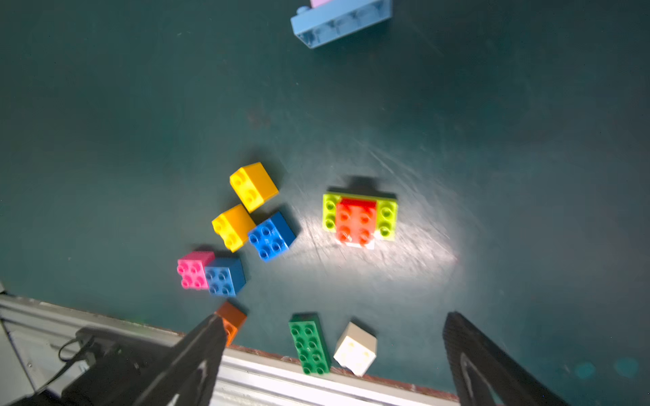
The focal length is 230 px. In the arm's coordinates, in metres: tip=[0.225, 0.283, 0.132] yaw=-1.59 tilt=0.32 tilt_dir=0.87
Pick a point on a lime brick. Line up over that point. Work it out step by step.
Lime brick: at (387, 219)
Spot straight below the gripper: (359, 235)
Offset right in the image ≈ 0.021 m
Offset up in the image ≈ 0.008 m
Image right, in the arm's axes = (cos(yaw), sin(yaw)) = (cos(-1.59), sin(-1.59)) = (-0.019, -1.000)
Image up, in the arm's axes = (-sin(yaw), cos(yaw)) = (1.000, -0.019)
Move = offset right × image right + offset up × image up = 0.021 × (-0.019, -1.000) + 0.008 × (1.000, -0.019) = (0.008, -0.021) m
Goal = tip + move = (0.225, 0.283) + (0.008, -0.021) = (0.233, 0.262) m
Distance to move = √(0.008² + (-0.021)²) = 0.022 m
Already lined up (within 0.02 m)? 0.022 ≥ 0.02, so no
